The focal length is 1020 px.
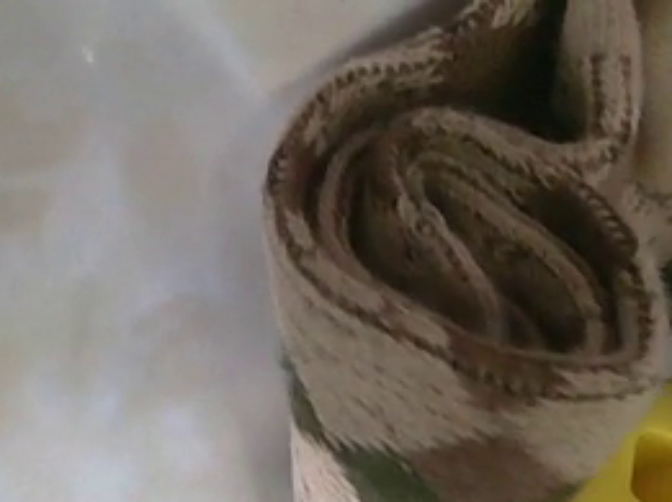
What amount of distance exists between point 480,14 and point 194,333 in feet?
0.157

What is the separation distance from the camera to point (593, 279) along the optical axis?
99 mm

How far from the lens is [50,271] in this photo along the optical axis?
0.099 m

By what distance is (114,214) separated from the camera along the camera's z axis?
0.328 feet

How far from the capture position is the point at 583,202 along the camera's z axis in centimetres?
10.2

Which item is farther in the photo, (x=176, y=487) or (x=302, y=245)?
(x=176, y=487)

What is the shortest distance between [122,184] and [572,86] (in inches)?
1.97

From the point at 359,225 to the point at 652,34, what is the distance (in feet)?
0.155

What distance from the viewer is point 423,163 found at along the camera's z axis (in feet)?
0.329

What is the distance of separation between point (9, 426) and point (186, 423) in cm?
2.4

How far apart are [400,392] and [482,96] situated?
36 millimetres

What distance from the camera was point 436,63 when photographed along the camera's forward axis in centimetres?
10.5

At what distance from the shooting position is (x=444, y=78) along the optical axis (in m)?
0.107

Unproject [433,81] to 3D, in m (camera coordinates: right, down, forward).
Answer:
(0.010, -0.018, 0.106)

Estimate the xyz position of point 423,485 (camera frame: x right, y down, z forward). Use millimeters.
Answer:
(9, 23, 102)

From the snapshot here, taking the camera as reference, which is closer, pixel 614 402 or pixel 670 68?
pixel 614 402

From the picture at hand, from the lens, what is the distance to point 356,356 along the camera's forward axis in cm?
9.3

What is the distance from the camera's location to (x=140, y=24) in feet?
0.294

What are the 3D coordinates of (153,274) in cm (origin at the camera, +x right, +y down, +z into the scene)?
(-1.9, 0.2, 10.7)

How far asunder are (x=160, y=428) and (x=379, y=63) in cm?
5.2

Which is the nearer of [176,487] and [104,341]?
[104,341]
